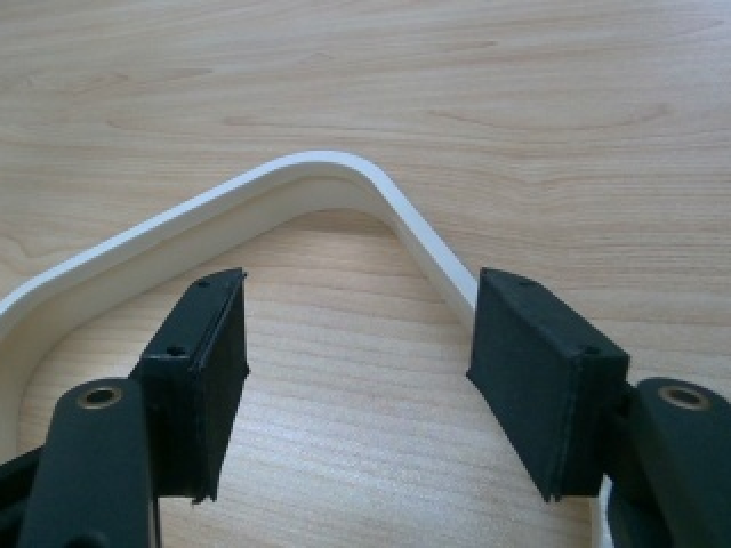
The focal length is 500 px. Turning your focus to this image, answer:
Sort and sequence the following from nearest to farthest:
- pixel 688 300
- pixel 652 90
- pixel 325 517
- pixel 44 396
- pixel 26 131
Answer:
pixel 325 517, pixel 688 300, pixel 44 396, pixel 652 90, pixel 26 131

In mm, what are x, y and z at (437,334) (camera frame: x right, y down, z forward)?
(24, 21, 173)

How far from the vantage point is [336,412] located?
6.41 inches

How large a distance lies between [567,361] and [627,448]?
14 mm

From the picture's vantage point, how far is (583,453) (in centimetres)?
7.8

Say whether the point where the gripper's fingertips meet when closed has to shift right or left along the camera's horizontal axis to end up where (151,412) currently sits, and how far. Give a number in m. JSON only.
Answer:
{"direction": "left", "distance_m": 0.030}

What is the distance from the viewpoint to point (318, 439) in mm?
158

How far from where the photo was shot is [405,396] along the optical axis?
16.2 cm

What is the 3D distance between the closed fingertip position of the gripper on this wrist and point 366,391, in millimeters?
61

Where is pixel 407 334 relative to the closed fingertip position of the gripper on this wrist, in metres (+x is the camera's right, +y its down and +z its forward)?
(0.016, 0.013, 0.062)

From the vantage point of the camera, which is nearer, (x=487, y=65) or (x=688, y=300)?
(x=688, y=300)

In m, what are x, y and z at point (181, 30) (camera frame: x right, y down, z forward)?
(-0.139, -0.184, 0.361)

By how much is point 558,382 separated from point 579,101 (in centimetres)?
18.9

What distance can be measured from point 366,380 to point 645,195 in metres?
0.123

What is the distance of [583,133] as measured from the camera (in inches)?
8.52

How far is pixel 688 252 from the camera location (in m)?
0.175

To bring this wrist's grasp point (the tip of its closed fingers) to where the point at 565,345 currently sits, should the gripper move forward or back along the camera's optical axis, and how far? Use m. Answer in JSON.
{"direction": "back", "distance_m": 0.036}

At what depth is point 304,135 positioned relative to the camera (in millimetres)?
253

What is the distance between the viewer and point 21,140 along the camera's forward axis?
31.5 cm

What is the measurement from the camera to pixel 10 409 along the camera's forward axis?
181mm

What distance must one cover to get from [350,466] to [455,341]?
5.4cm

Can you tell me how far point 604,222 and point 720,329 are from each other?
0.051 metres

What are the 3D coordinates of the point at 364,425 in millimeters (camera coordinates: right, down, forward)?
(-1, 48, 159)

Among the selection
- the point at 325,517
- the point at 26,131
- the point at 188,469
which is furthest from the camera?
the point at 26,131

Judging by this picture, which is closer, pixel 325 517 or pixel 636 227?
pixel 325 517

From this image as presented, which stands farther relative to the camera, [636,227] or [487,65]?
[487,65]
